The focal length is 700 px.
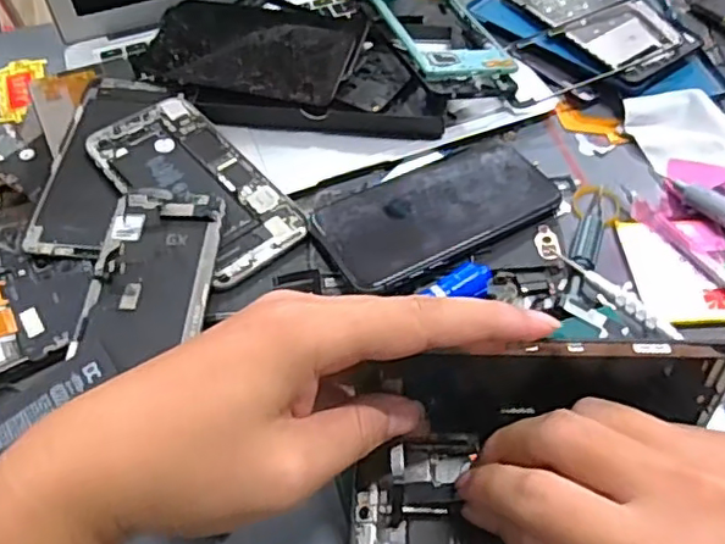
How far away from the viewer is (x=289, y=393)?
25.0 centimetres

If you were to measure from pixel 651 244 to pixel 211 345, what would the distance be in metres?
0.282

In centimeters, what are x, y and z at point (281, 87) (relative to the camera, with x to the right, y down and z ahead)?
(-5.6, -12.8, 47.7)

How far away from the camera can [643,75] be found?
0.482 m

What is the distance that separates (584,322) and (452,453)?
4.08 inches

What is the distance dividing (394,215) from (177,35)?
0.225 m

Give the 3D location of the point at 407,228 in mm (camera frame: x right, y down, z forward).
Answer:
(27, -26, 417)

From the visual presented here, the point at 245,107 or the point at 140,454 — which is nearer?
the point at 140,454

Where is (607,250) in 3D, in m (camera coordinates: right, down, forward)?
(0.147, -0.013, 0.415)

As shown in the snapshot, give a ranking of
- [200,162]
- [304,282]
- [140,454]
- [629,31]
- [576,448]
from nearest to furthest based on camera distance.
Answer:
[140,454], [576,448], [304,282], [200,162], [629,31]

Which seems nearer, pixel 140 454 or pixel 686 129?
pixel 140 454

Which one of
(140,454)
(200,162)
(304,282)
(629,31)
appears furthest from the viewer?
(629,31)

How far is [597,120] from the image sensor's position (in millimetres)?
487

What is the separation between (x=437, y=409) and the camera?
1.113ft

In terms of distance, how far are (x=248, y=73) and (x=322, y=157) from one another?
83 mm

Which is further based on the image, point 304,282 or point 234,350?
point 304,282

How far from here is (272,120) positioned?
479 mm

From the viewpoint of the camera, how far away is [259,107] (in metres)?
0.478

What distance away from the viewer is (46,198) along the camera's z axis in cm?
44.1

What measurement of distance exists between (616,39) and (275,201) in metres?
0.286

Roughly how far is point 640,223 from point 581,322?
0.094 m

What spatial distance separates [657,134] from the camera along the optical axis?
1.516 feet

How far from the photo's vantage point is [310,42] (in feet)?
1.638
